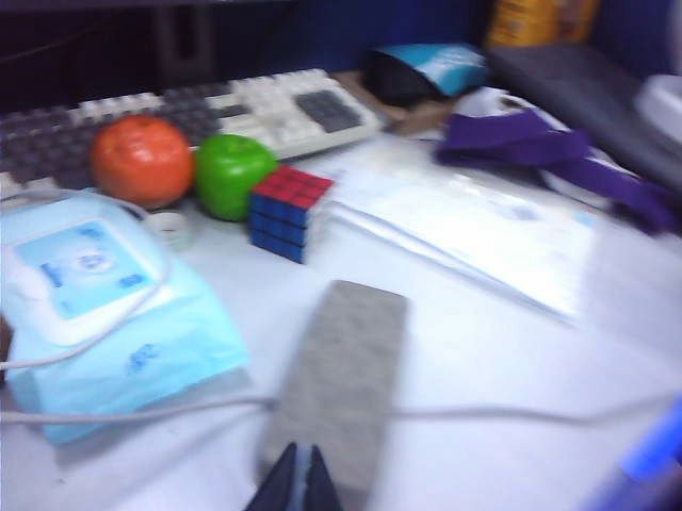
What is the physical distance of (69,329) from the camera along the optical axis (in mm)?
295

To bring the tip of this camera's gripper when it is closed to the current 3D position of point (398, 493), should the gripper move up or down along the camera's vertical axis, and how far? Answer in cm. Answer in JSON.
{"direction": "down", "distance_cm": 9.8}

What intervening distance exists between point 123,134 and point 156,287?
142 mm

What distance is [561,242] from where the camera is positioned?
0.486 meters

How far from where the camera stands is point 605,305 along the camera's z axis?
0.433 meters

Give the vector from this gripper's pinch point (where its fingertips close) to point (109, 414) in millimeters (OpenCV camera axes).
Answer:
(-123, 49, 171)

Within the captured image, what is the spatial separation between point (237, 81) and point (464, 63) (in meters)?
0.343

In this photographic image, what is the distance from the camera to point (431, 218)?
0.492 m

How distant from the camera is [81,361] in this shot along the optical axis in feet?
0.901

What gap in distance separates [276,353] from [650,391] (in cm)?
27.7

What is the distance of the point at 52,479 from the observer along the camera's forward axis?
0.264 m

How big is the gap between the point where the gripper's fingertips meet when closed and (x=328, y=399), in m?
0.190

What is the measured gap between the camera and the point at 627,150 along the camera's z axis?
55.5cm

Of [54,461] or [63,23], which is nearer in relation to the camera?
[54,461]

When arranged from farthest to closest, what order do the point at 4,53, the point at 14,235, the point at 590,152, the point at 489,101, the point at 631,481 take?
the point at 489,101 > the point at 590,152 > the point at 4,53 > the point at 14,235 > the point at 631,481

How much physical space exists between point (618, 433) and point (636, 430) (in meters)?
0.015

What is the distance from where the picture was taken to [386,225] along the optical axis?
0.482 meters

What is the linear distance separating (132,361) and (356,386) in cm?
13.3

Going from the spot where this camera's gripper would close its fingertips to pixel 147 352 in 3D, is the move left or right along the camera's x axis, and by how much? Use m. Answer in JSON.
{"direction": "left", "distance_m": 0.113}

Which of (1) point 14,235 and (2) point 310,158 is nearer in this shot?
(1) point 14,235

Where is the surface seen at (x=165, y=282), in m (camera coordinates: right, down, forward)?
(-0.129, 0.018, 0.339)

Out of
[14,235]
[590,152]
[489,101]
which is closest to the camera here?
[14,235]

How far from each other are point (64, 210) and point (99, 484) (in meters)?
0.219

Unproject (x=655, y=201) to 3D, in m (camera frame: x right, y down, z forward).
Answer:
(0.336, -0.061, 0.535)

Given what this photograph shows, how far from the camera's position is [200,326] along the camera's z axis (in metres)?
0.317

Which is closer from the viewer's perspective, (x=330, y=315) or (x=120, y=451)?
(x=120, y=451)

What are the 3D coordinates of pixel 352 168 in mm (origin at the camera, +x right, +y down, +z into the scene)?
(2, -103, 561)
